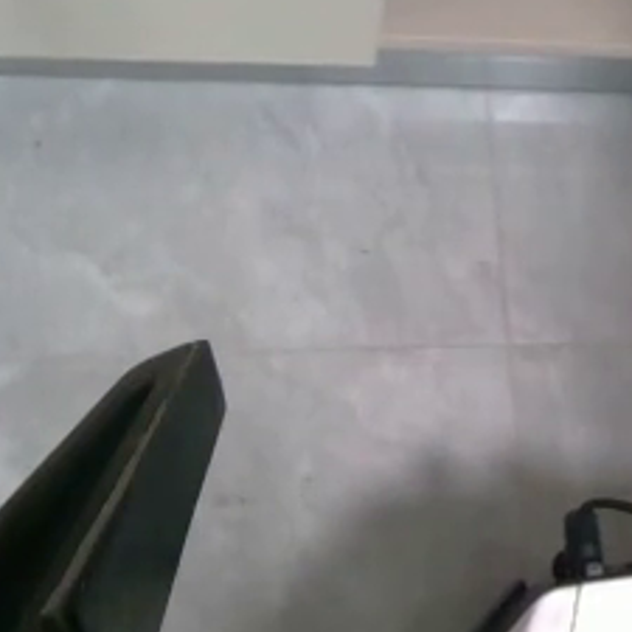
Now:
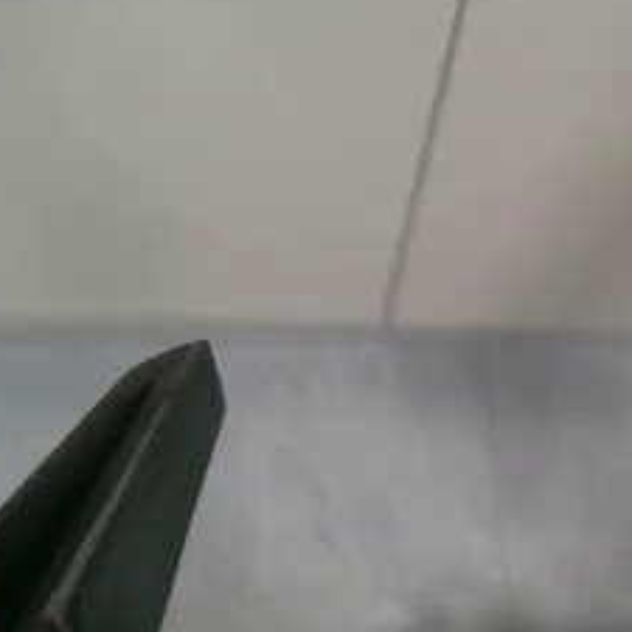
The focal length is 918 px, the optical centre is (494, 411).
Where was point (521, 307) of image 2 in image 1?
[526, 44]
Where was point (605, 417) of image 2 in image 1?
[618, 174]
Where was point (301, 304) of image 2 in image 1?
[285, 36]
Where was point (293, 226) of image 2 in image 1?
out of view
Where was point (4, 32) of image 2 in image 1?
out of view
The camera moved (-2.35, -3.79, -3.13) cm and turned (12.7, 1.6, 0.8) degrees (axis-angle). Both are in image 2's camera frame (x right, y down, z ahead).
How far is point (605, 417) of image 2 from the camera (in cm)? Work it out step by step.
In image 1: (618, 174)
Lens distortion: small
With the camera's turn undone = (618, 174) rotated by (-12.7, -1.6, -0.8) degrees = (587, 382)
Disparity in y = 382 − 417 = -35 px
Pixels from centre = 382 − 411 = -29 px
Depth = (focal length × move down − pixels from centre × move ahead) / disparity = (918 × (-3.79) − (-29) × (-3.13)) / (-35) = (-3479.22 − 90.77) / (-35) = -3569.99 / (-35) = 102.0 cm
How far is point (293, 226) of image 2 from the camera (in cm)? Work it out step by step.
In image 1: out of view, so can't triangulate
Depth by eye ≈ 70.8 cm
